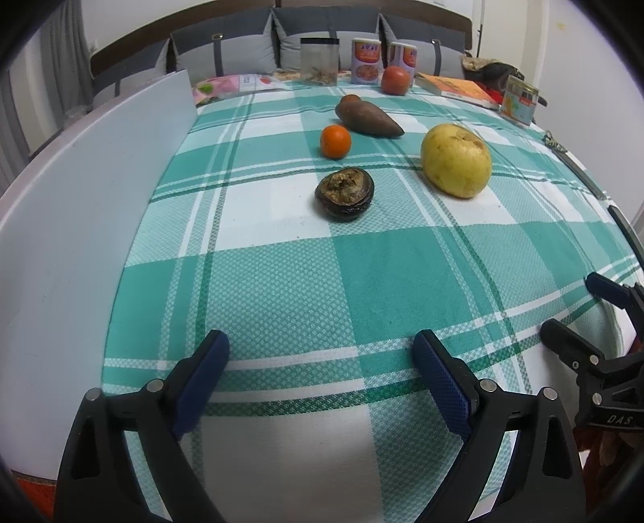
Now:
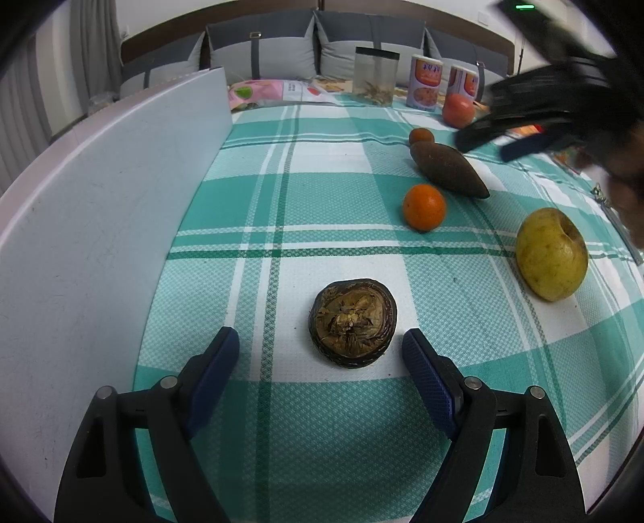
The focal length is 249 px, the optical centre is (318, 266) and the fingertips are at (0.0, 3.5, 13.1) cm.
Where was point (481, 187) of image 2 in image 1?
[395, 128]
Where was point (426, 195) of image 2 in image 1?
[333, 131]
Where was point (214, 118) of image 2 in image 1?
[181, 111]
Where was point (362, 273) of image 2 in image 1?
[285, 185]
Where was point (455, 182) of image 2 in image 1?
[370, 126]
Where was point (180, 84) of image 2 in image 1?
[150, 86]
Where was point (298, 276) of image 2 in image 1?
[239, 193]
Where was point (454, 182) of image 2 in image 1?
[370, 126]
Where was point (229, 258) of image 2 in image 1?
[193, 192]
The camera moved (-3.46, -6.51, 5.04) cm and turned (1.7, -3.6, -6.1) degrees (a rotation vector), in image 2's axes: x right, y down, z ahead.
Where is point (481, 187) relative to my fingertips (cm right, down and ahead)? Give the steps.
Match in image 1: (395, 128)
Lens distortion: too large to triangulate
Depth by eye ≈ 18.3 cm
Right of the camera ≈ 14.8 cm
Down from the camera ≈ -7.2 cm
Offset = (right, down, depth) − fingertips = (14.8, -7.2, 18.3) − (0.0, 3.5, 13.1) = (14.8, -10.7, 5.2) cm
If I closed now, would that point be between the fingertips? no
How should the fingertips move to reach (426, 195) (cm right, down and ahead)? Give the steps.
Match in image 1: (333, 131)
Lens distortion: too large to triangulate
Depth by eye ≈ 15.0 cm
Right of the camera ≈ 7.2 cm
Down from the camera ≈ -4.7 cm
Offset = (right, down, depth) − fingertips = (7.2, -4.7, 15.0) − (0.0, 3.5, 13.1) = (7.2, -8.2, 1.9) cm
If I closed now, would that point be between the fingertips? no
